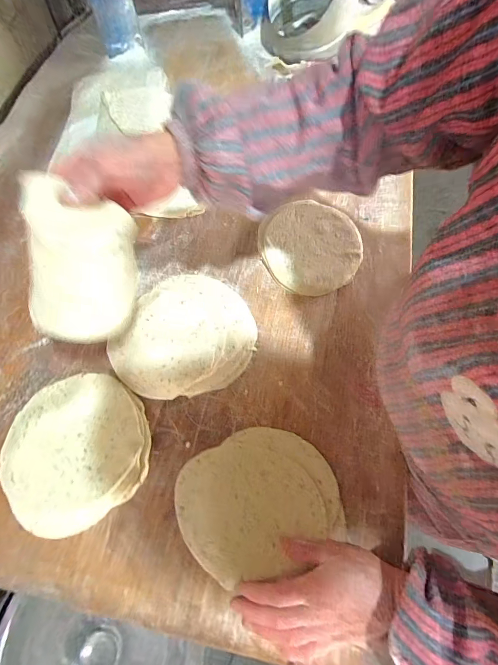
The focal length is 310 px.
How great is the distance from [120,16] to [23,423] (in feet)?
2.737

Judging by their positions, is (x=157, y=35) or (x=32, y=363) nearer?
(x=32, y=363)

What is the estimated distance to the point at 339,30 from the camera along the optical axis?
0.648 meters

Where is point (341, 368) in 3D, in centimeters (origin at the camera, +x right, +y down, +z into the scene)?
(12.4, 4.8, 42.4)

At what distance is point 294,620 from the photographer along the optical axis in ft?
0.966

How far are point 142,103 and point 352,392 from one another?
647mm

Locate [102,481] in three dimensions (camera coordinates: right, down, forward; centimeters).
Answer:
(-16.9, 17.1, 36.2)

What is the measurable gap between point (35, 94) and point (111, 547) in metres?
0.866

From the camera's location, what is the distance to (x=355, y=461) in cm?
38.0

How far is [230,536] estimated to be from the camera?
344 mm

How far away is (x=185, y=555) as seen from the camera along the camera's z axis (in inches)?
13.38

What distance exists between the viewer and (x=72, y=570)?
0.334 meters

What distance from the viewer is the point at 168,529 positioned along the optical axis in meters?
0.351

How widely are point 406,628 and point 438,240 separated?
30.8 centimetres

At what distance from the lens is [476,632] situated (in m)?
0.244

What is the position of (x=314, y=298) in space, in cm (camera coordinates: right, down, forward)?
(9.7, -5.0, 46.4)

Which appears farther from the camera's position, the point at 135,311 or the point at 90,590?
the point at 135,311

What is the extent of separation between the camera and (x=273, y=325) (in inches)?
17.79

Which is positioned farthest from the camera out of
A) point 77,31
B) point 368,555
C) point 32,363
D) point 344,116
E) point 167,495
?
point 77,31

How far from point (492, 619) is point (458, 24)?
0.410 m

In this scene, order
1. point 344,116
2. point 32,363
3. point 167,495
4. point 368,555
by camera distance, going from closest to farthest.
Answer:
point 344,116, point 368,555, point 167,495, point 32,363

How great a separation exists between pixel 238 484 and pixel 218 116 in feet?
1.219
